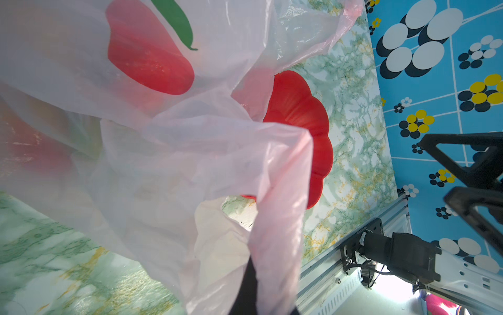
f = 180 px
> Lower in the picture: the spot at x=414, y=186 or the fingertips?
The fingertips
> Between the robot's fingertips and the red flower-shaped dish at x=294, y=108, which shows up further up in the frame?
The red flower-shaped dish at x=294, y=108
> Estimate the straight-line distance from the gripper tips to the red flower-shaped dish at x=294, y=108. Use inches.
About 12.7 in
